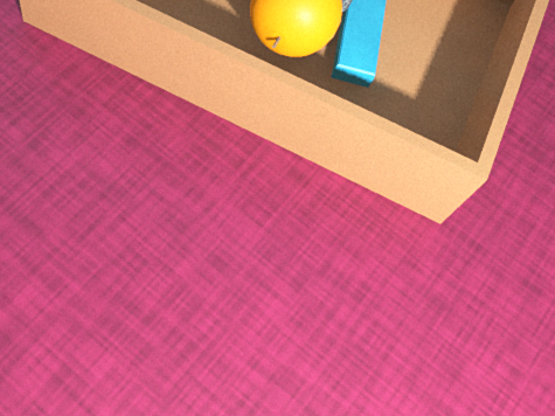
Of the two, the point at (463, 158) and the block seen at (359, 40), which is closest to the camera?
the point at (463, 158)
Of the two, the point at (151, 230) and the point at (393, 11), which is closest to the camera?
the point at (151, 230)
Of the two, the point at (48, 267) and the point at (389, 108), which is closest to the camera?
the point at (48, 267)
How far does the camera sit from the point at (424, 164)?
19.5 inches
